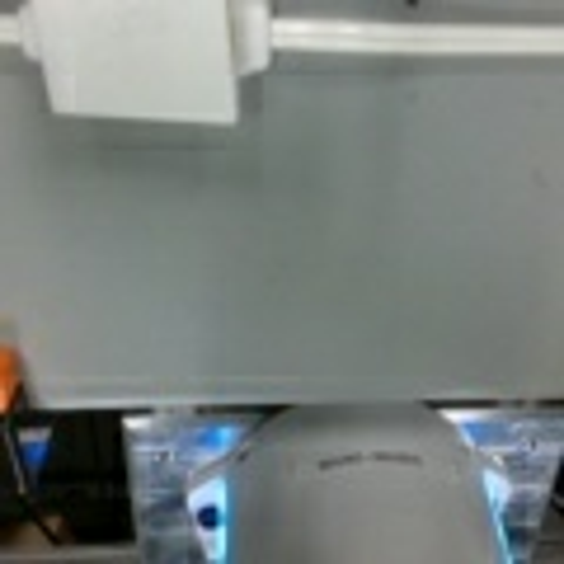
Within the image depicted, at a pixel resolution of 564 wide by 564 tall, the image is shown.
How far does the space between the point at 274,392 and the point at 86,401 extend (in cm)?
6.4

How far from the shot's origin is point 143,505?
0.425 meters

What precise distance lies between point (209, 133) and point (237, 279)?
0.153 ft

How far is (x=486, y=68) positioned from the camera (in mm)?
191

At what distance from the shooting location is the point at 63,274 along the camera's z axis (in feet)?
0.707

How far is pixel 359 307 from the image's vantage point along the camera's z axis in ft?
0.750

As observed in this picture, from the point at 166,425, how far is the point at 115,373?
0.167 metres

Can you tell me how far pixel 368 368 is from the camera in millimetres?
242

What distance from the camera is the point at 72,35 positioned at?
157 millimetres

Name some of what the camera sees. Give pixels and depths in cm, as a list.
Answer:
- white block (133, 58): 15.9 cm

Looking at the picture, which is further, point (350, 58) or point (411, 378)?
point (411, 378)

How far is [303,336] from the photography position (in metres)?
0.233

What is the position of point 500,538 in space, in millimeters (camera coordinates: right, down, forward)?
(99, 119, 367)

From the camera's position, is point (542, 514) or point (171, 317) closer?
point (171, 317)

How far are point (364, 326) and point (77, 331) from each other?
92 mm

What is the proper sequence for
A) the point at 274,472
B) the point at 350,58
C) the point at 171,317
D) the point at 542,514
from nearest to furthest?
the point at 350,58 < the point at 171,317 < the point at 274,472 < the point at 542,514

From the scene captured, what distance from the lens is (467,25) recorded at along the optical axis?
183mm

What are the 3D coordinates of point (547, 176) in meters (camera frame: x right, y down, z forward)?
(0.070, -0.037, 0.208)
